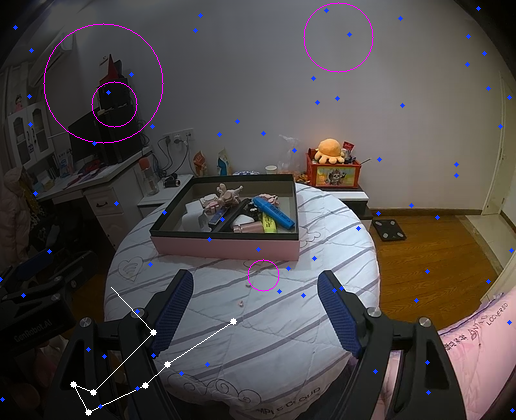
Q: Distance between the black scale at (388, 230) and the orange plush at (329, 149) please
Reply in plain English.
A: I'd say 33.7 in.
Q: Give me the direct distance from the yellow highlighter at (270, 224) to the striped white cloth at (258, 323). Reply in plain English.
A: 8.0 in
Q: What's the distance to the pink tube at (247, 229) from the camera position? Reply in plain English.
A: About 13.6 in from the camera.
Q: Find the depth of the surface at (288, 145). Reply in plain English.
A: Roughly 45.3 in.
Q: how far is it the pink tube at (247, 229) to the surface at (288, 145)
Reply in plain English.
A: Around 37.9 in.
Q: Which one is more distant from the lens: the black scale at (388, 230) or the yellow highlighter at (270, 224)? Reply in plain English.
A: The black scale, I'd say.
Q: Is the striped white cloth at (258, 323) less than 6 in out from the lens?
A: No
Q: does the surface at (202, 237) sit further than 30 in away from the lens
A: No
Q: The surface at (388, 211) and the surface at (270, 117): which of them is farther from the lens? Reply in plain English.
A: That would be the surface at (388, 211).
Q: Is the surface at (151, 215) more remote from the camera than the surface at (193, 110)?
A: No
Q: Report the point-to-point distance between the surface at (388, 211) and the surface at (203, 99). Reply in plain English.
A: Close to 67.3 in.
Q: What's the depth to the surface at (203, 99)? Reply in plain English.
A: That's 43.5 in.
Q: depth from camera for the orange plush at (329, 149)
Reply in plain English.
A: I'd say 42.3 in.
